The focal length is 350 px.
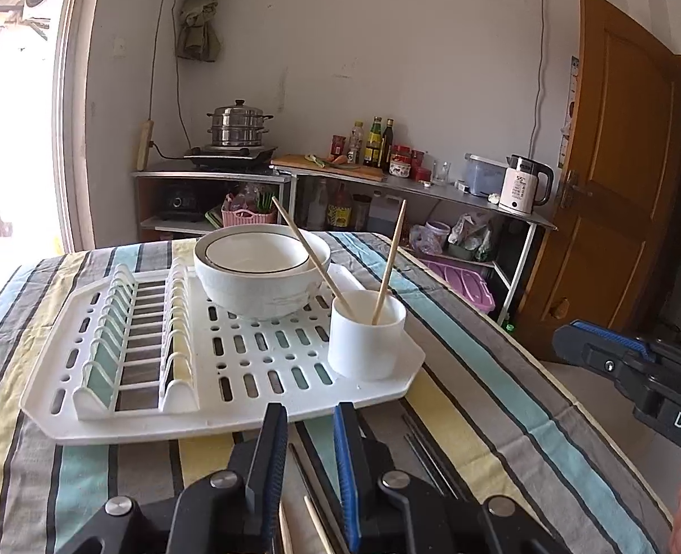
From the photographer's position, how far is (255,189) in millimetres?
1404

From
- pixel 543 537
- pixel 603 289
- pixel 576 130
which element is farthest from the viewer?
pixel 603 289

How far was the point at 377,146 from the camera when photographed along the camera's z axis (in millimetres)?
1596

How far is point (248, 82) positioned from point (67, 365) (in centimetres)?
172.9

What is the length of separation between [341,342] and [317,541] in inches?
6.64

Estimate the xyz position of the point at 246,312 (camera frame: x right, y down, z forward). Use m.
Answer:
(-0.097, 0.036, 0.349)

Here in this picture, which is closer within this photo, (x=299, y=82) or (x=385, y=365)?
(x=385, y=365)

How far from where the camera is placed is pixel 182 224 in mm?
1475

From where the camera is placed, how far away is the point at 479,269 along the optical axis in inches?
65.85

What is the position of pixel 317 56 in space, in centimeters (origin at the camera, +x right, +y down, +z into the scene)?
(-9.0, -112.9, 150.5)

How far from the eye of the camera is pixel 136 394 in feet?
0.823

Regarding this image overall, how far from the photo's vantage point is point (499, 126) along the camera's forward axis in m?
1.529

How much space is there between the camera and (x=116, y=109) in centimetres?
108.6

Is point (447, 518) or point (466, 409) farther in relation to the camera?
point (466, 409)

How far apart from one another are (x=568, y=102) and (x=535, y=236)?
0.859 metres

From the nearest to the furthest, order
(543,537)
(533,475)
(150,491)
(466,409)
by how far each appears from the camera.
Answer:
(543,537), (150,491), (533,475), (466,409)

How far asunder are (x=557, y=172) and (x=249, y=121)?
1.592m

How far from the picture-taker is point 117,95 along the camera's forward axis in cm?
106.2

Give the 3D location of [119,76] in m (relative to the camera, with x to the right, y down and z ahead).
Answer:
(-0.864, -0.868, 1.034)

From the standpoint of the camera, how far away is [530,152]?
5.129 ft

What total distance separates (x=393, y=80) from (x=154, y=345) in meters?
1.663

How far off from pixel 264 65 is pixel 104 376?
176.5cm
